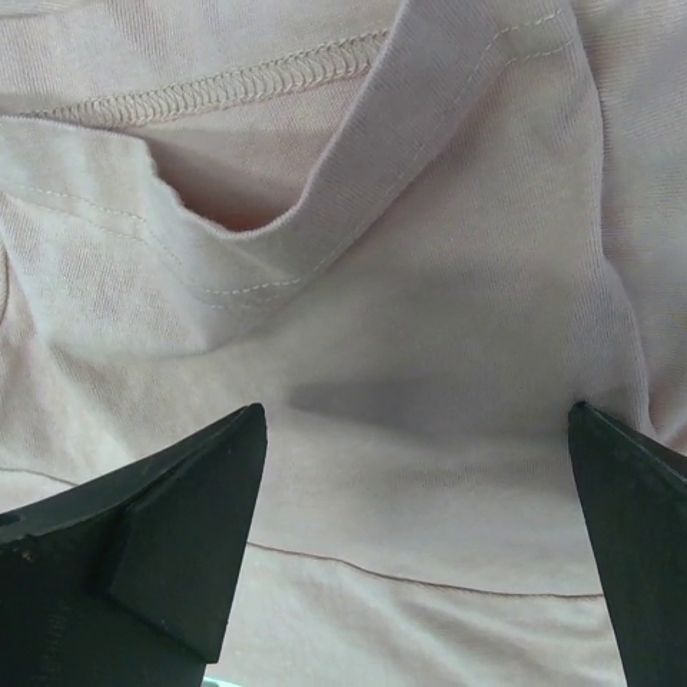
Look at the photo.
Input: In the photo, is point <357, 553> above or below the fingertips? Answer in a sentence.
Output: Point <357, 553> appears below the fingertips in the photo.
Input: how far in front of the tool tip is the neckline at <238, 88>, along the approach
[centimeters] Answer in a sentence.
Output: I'd say 4.2cm.
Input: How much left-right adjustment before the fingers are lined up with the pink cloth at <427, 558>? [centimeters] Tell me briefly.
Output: 0.3cm to the right, roughly.
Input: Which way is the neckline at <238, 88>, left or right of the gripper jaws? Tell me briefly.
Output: Left!
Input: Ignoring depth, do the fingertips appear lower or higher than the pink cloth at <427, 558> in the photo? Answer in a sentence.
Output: The fingertips are higher in the photo.
